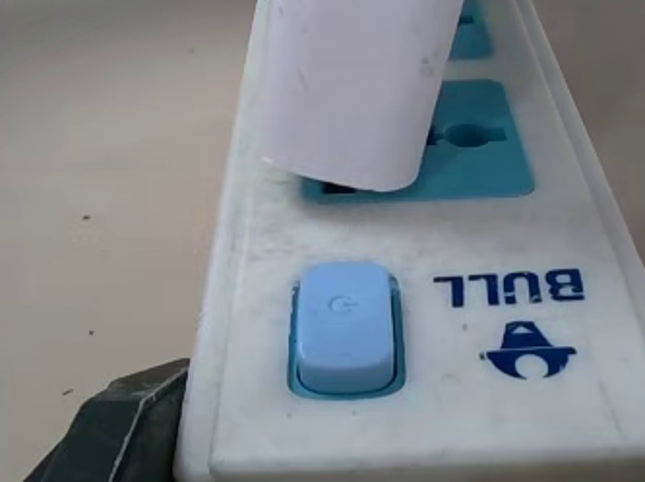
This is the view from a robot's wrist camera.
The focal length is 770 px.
[request] If a vertical crop line were drawn between the blue switch and the power strip, which side, left or right, should you keep to retain the blue switch?
[A] left
[B] right
[reply] [A] left
[request] To push the power strip aside, should the gripper travel along the right or left part of the frame?
[A] right
[B] left
[reply] [A] right
